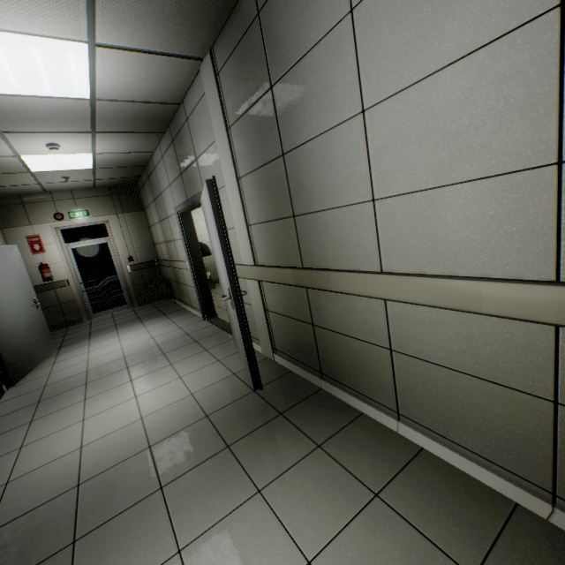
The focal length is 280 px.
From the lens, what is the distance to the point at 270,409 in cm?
253

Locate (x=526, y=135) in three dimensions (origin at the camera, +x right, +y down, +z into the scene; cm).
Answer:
(91, -55, 106)

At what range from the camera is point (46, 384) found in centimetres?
398

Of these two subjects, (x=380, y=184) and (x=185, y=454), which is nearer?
(x=380, y=184)

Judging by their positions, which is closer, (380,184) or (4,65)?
(380,184)

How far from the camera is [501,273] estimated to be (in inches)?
49.0

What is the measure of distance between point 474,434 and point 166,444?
87.6 inches

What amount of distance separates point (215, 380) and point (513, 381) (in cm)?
272

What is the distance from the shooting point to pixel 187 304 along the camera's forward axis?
6.59 m

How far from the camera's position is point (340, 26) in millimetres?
1558

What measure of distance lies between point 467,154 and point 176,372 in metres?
3.63

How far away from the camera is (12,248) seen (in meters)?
4.84

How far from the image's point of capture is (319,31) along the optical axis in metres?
1.68

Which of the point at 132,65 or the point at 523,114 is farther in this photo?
the point at 132,65

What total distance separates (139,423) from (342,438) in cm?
191

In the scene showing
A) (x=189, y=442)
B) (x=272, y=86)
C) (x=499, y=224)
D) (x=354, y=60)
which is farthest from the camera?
(x=189, y=442)

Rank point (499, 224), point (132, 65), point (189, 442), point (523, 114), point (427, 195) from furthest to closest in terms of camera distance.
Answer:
point (132, 65)
point (189, 442)
point (427, 195)
point (499, 224)
point (523, 114)

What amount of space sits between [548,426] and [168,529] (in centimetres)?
205

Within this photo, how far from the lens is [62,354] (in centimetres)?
514

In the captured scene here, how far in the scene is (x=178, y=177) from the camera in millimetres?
4598

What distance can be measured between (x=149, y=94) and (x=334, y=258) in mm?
3006

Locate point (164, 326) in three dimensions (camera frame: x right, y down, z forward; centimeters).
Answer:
(-237, 88, 568)

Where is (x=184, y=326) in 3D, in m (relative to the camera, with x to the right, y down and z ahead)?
(-1.89, 0.84, 5.43)
